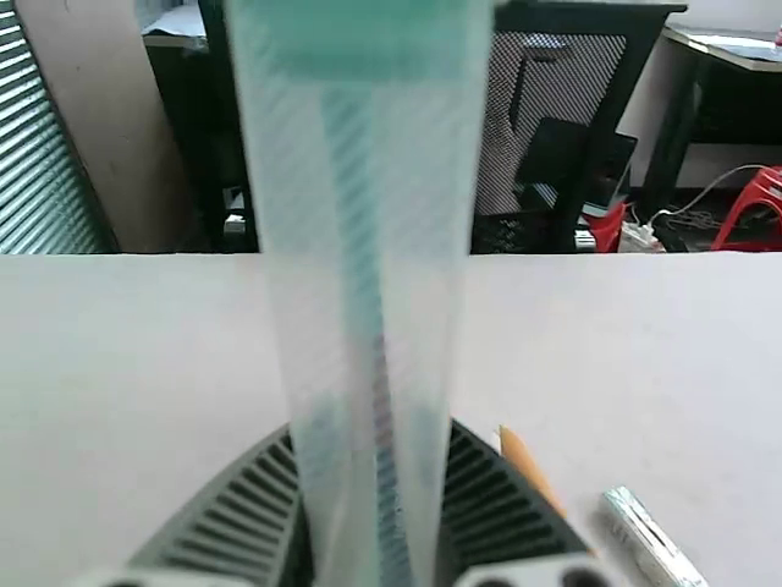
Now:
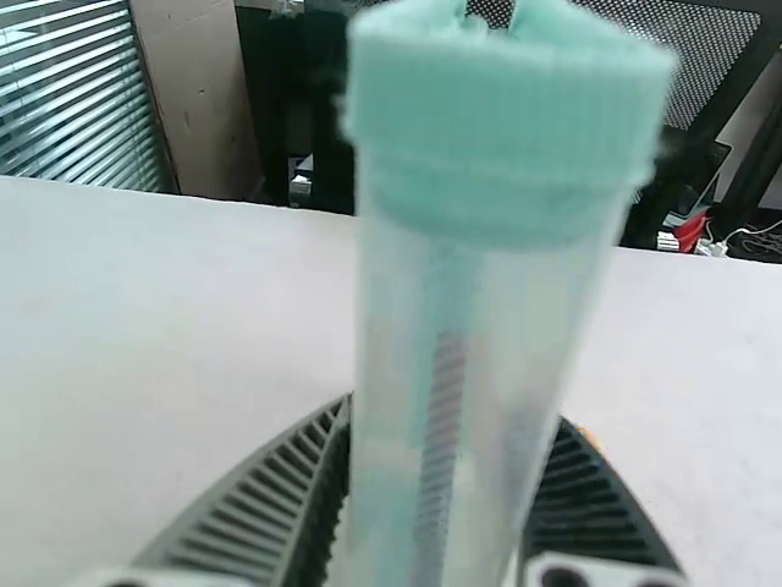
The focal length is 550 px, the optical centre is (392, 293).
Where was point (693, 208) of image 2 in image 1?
[612, 199]
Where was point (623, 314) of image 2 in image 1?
[539, 320]
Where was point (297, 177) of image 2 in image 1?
[231, 217]
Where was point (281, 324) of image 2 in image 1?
[220, 373]
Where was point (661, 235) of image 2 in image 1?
[578, 233]
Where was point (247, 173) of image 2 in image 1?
[181, 210]
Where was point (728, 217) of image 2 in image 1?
[651, 198]
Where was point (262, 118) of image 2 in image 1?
[189, 153]
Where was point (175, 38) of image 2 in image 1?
[90, 88]
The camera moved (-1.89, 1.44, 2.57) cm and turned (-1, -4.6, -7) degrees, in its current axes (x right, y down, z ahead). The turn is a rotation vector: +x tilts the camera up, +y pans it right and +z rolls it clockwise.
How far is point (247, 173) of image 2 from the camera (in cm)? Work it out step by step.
Same point in image 1: (181, 210)
Lens distortion: small
Without the rotation = (181, 210) rotated by (1, 4.6, 7) degrees = (241, 181)
Shift in y = 181 - 173 = 8 px, too small to triangulate
Estimated depth ≈ 133.0 cm
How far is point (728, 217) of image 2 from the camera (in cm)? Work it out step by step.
Same point in image 1: (651, 198)
Lens distortion: small
Without the rotation = (651, 198) rotated by (1, 4.6, 7) degrees = (719, 220)
Shift in x = 719 - 728 = -9 px, too small to triangulate
Estimated depth ≈ 188.6 cm
